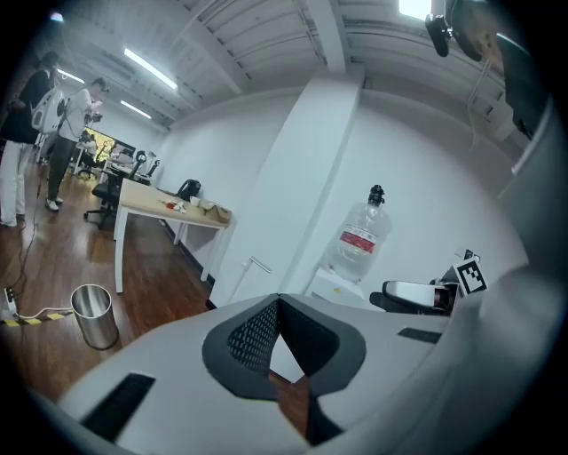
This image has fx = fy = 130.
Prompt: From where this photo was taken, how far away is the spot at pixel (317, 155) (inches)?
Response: Close to 33.5 in.

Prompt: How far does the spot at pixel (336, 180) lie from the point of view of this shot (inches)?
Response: That's 40.0 in.

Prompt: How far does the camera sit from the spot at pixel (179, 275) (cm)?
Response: Its depth is about 122.2 cm.

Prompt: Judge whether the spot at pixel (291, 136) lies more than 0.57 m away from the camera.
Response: Yes.

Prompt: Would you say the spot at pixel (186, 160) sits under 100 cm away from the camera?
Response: No.

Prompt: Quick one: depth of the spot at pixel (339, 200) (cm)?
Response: Somewhere near 98.8 cm.

